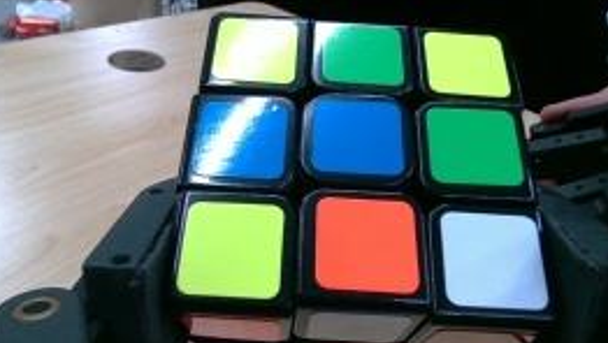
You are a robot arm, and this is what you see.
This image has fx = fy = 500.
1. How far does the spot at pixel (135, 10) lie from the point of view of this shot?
I'd estimate 1804 mm.
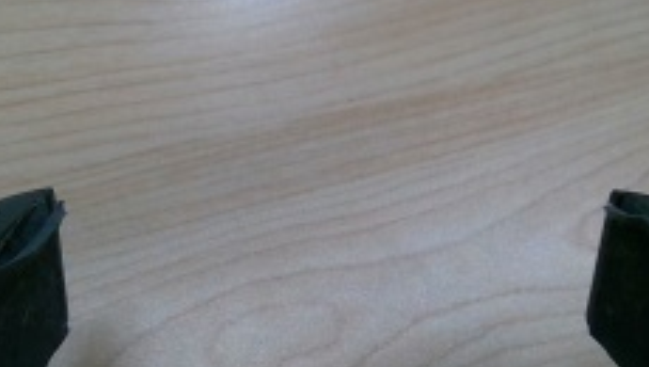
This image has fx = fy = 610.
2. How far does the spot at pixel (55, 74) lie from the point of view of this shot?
I'd estimate 136 mm.
